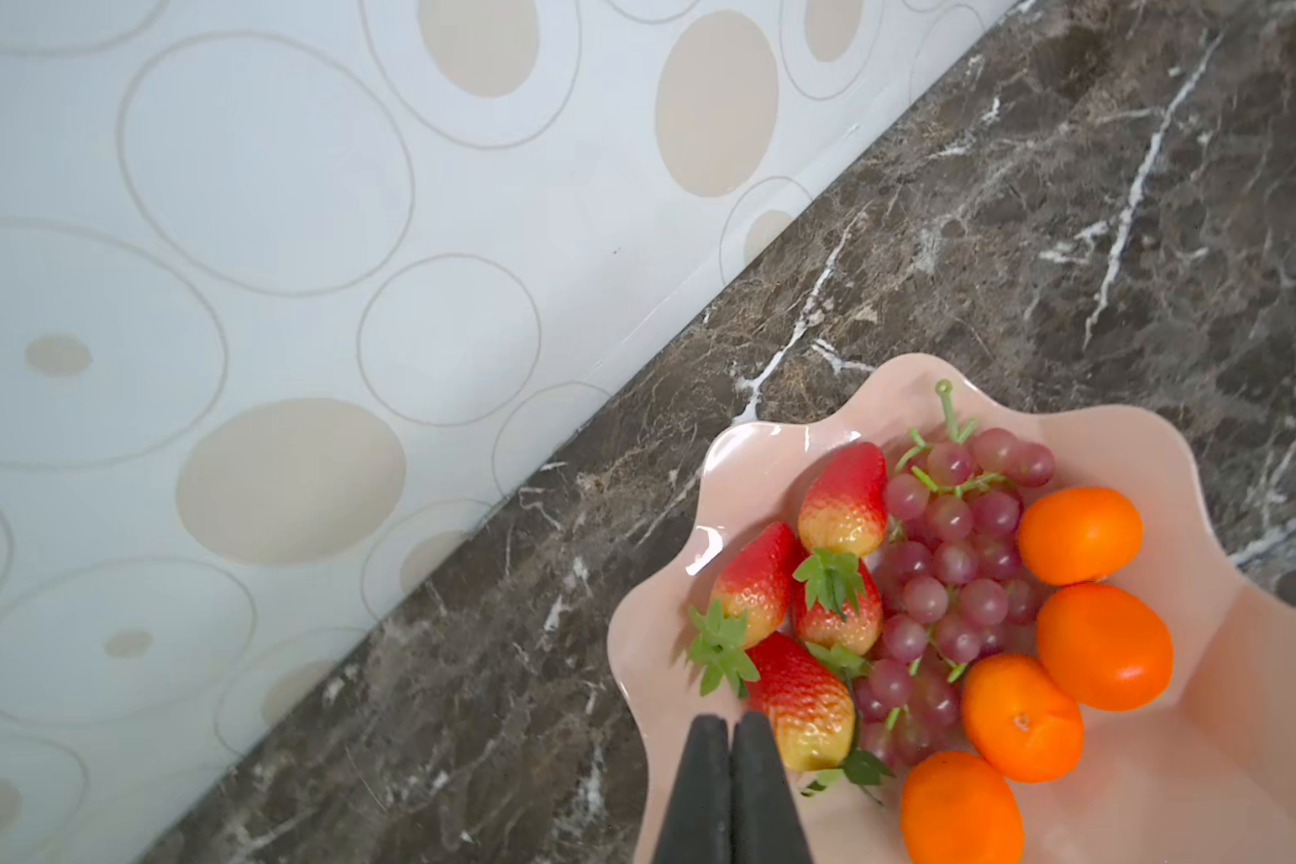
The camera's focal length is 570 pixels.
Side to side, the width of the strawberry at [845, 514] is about 0.036m.
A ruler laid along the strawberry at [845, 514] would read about 0.072m.
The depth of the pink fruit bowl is 0.188m.
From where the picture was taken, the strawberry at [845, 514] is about 0.239m away.
